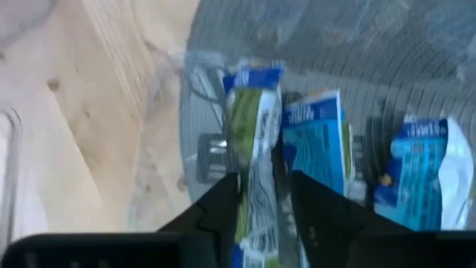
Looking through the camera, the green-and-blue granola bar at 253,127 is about 4.2 inches away.
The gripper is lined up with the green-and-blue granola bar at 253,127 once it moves 0.2 inches left and 0.9 inches up.
